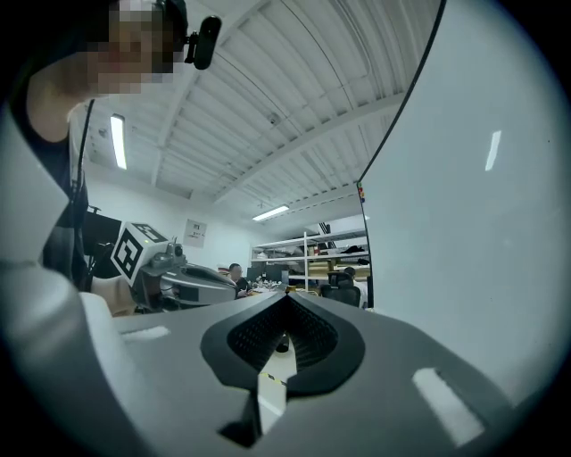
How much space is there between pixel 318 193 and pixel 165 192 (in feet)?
11.316

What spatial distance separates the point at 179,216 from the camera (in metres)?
2.473

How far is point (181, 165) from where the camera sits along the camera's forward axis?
2.005 meters

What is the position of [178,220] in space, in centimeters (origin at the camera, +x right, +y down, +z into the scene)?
(-230.9, -15.8, 244.7)

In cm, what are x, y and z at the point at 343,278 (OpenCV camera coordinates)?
(59.4, 53.5, 131.8)

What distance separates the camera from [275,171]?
232.5 centimetres

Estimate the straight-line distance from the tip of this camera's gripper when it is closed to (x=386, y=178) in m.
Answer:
0.637

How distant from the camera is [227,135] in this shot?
1563 millimetres

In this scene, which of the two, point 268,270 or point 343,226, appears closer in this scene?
point 268,270

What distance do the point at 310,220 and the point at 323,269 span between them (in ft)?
4.912

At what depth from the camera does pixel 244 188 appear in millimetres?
2815

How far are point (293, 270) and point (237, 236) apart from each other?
2.298 meters

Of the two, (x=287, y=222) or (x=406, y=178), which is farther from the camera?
(x=287, y=222)

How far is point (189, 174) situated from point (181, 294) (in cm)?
303.7

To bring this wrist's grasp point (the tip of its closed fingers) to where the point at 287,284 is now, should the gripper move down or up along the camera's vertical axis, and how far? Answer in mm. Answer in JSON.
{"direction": "down", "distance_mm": 913}

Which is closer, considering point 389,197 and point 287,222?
point 389,197

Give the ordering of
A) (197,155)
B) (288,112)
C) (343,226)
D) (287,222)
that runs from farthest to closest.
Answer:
(343,226) → (287,222) → (197,155) → (288,112)

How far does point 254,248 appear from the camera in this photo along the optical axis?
386.4 centimetres

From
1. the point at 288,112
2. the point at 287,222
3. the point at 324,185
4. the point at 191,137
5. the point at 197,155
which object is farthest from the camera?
the point at 287,222

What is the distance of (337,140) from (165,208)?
11.271 feet

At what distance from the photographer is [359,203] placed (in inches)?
112.71

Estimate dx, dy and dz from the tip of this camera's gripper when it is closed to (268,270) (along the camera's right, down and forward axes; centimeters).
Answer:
(-40.3, 88.6, 277.5)

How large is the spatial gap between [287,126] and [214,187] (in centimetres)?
213.0

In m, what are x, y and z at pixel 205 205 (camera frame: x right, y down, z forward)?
(-1.960, -0.524, 2.964)

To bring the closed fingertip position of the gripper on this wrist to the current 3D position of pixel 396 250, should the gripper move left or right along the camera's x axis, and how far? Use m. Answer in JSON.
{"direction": "right", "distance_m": 0.447}

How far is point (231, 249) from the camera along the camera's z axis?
331.9 cm

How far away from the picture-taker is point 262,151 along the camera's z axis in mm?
1880
